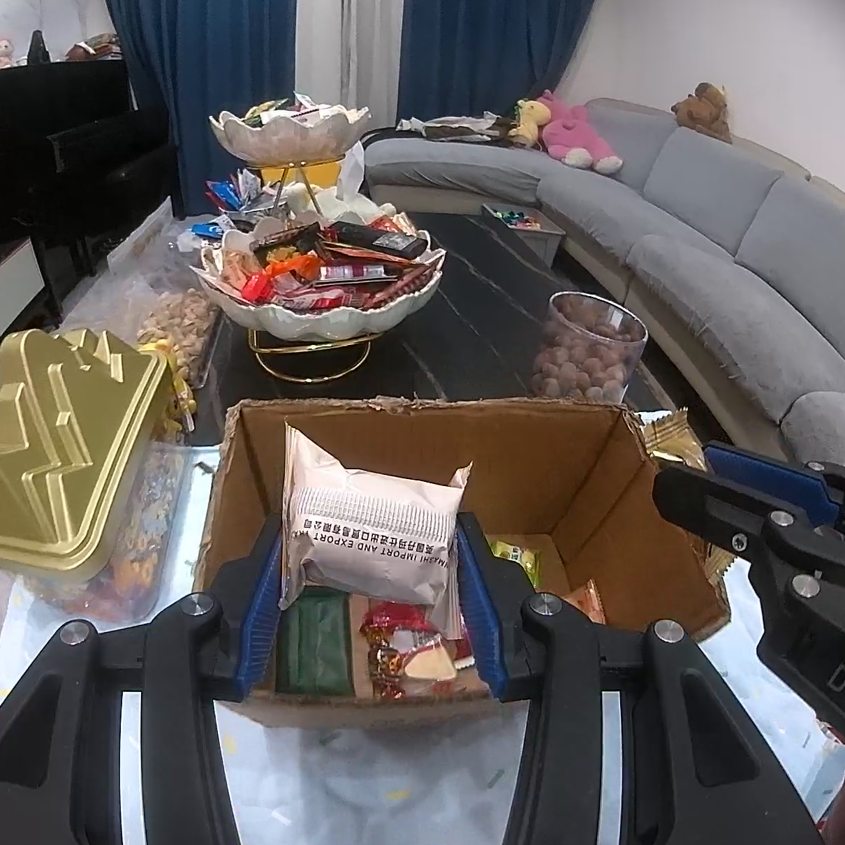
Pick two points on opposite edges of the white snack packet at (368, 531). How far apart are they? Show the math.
Real size ~ 4.3 cm
Opposite edges: (283, 517), (454, 547)
Size in the image = sqrt((454 - 283)**2 + (547 - 517)**2) = 174 px
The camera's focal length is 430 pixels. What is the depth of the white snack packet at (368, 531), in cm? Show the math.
Depth = focal length * real size / size in the image = 430 * 4.3 / 174 = 10.6 cm
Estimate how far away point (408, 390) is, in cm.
47.0
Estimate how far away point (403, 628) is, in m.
0.260
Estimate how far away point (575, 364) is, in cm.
33.5
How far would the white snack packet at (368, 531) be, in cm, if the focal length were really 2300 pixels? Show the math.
Depth = focal length * real size / size in the image = 2300 * 4.3 / 174 = 56.8 cm
